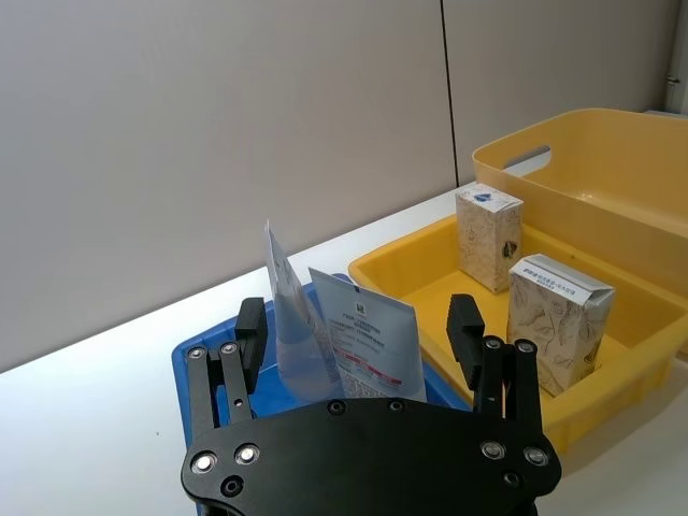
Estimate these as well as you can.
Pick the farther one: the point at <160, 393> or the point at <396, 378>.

The point at <160, 393>.

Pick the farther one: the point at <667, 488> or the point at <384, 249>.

The point at <384, 249>.

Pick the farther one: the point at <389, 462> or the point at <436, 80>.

The point at <436, 80>.

